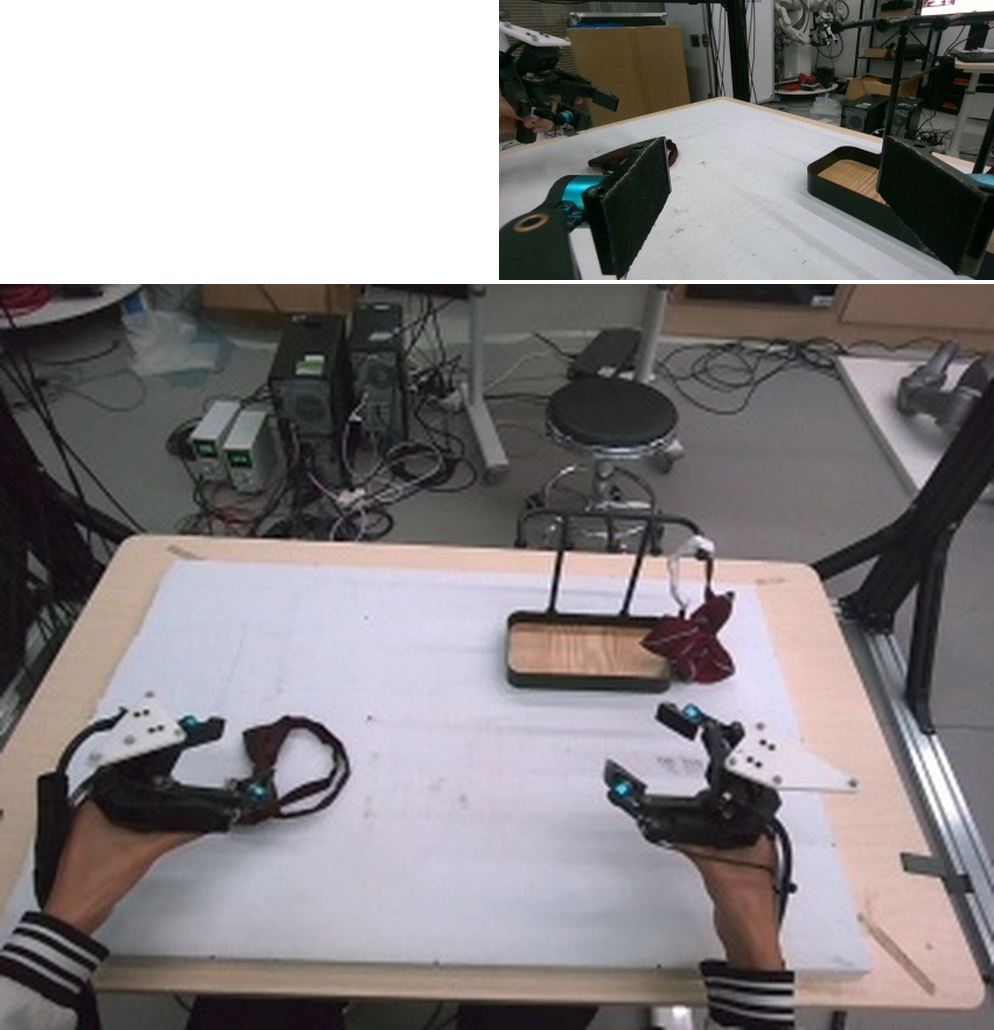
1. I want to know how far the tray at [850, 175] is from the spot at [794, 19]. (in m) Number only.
2.94
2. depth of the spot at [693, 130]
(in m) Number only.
0.53
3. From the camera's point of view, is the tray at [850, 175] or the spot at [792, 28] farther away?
spot at [792, 28]
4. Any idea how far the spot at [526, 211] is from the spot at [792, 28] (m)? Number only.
2.83
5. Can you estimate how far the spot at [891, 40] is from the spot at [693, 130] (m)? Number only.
3.15
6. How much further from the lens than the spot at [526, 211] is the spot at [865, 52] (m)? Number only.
2.56
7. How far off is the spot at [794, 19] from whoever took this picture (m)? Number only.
2.87
